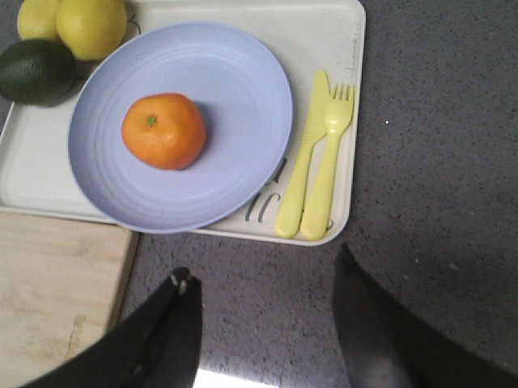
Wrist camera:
Question: Of the two sideways gaps around the wooden cutting board seen at (65, 268), is the gap to the left border the smaller one?
a) yes
b) no
Answer: a

Question: Turned upside down by a half turn, would the image show the orange seen at (164, 132) in its left half?
a) no
b) yes
Answer: a

Question: Should a planner that only sees the right half of the picture be able to grasp the wooden cutting board seen at (65, 268)?
a) no
b) yes
Answer: a

Question: Does the right side of the frame lie nearer to the orange seen at (164, 132) than the left side does?
a) yes
b) no
Answer: b

